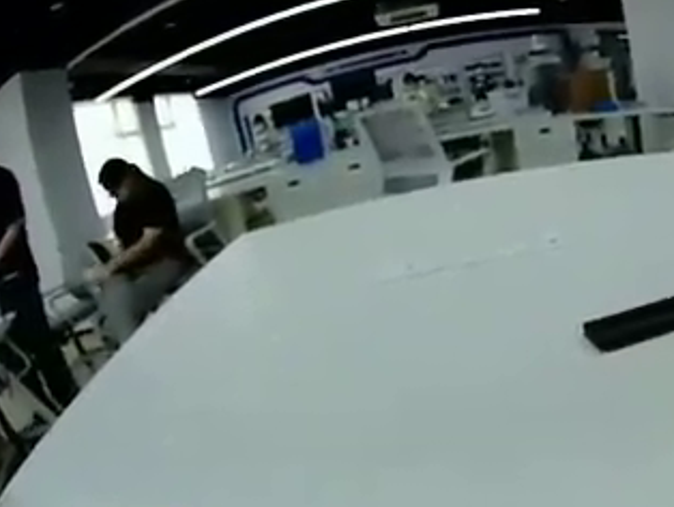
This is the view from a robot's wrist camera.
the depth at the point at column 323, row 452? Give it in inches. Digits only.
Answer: 12.7
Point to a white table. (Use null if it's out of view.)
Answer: column 385, row 437
